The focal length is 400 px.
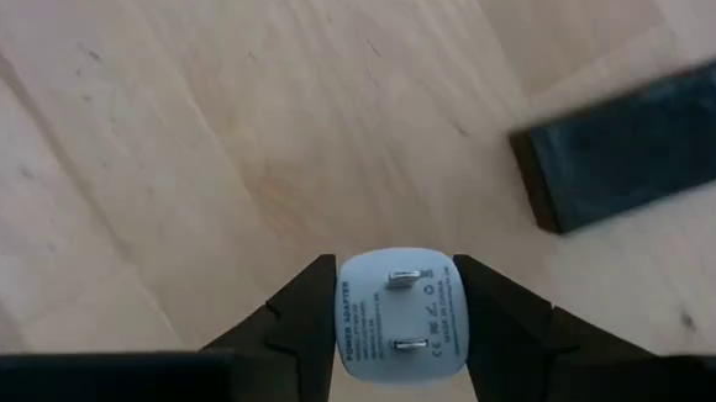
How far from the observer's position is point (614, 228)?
134 millimetres

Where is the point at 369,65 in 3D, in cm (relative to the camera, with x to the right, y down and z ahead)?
(0.4, -4.4, 13.0)

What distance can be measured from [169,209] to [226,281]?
31 mm

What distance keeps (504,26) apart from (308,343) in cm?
11.6

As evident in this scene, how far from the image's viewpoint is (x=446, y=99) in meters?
0.13

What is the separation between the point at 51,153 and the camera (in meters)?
0.13

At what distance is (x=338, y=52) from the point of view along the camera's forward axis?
0.13 m

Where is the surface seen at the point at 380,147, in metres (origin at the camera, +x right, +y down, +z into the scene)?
(0.008, -0.018, 0.133)

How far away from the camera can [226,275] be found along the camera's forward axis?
0.450 feet

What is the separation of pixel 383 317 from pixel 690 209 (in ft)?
0.38

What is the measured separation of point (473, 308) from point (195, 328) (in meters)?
0.10

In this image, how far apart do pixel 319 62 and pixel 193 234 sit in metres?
0.07

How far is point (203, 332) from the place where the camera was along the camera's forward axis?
0.457 ft

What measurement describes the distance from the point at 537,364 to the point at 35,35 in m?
0.17

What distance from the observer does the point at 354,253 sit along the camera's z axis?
0.446ft

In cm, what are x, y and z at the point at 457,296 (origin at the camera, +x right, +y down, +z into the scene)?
(2.2, 2.1, 8.9)

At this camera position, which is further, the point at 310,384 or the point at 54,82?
the point at 54,82

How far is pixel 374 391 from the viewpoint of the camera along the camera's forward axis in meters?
0.14

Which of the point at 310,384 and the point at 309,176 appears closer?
the point at 310,384

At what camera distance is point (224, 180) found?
0.13m

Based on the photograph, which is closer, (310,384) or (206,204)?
(310,384)
